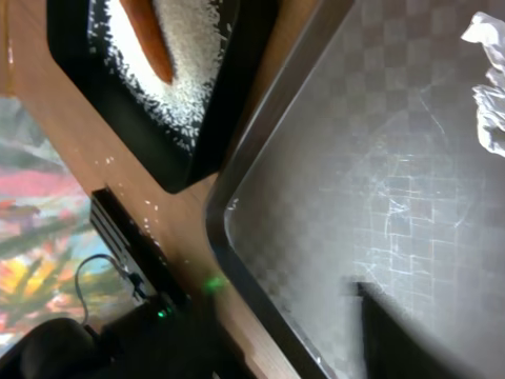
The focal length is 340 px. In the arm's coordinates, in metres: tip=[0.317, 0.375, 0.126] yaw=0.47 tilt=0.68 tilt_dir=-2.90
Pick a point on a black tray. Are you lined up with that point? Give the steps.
Black tray: at (176, 167)
Spot straight below the gripper: (426, 197)
Offset right in the image ≈ -0.225 m
Offset up in the image ≈ -0.014 m, after correcting for the viewing angle (in raw pixels, the point is above the landing spot)
Image right, in the arm's axes = (cos(yaw), sin(yaw)) = (cos(0.47), sin(0.47)) = (0.892, 0.453)
Image up, in the arm's axes = (-sin(yaw), cos(yaw)) = (-0.453, 0.892)
Move = offset right · image right + offset up · image up = -0.225 · (0.892, 0.453) + (-0.014) · (-0.453, 0.892) = (-0.194, -0.114) m
Target = tip + move = (0.317, 0.375) + (-0.194, -0.114) = (0.123, 0.261) m
Distance to move = √((-0.194)² + (-0.114)²) = 0.225 m
Lined up (within 0.02 m)? 0.225 ≥ 0.02, so no
